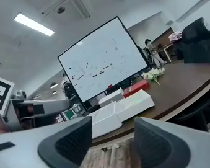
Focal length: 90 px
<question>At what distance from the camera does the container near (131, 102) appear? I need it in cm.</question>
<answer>62.2 centimeters</answer>
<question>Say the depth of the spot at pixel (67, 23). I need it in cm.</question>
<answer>321.2 centimeters</answer>
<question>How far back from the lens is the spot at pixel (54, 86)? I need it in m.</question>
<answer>4.492 meters</answer>
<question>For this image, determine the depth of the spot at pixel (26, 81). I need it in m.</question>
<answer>3.908 meters</answer>
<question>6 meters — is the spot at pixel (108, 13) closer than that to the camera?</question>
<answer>yes</answer>
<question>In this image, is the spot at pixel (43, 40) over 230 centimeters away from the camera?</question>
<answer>yes</answer>
